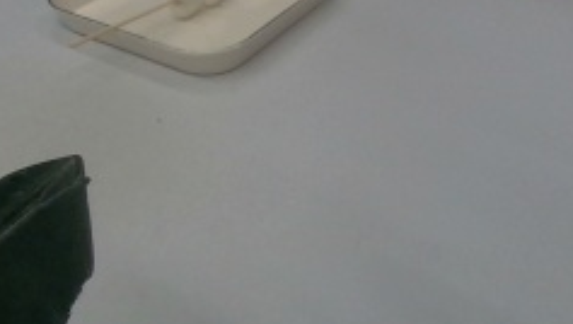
1. How far does the spot at <325, 245> lie from the point of view of this shot? Reply in plain English.
I'd estimate 20.3 cm.
2. Tell me the distance between the camera and the spot at <310, 235>. Reply in plain English.
Depth: 20.7 cm.
3. how much behind the spot at <356, 182> is the spot at <429, 107>
Reply in plain English.
3.9 cm behind.
4. I'm trying to figure out if the spot at <155, 259> or the spot at <64, 151> is closer to the camera. Which? Reply in plain English.
The spot at <155, 259> is closer to the camera.
5. Looking at this photo, what's the depth of the spot at <3, 71>? Reply in plain English.
It's roughly 30.1 cm from the lens.
6. I want to know how far the spot at <356, 182> is from the spot at <310, 235>. Reply in plain English.
~3.6 cm
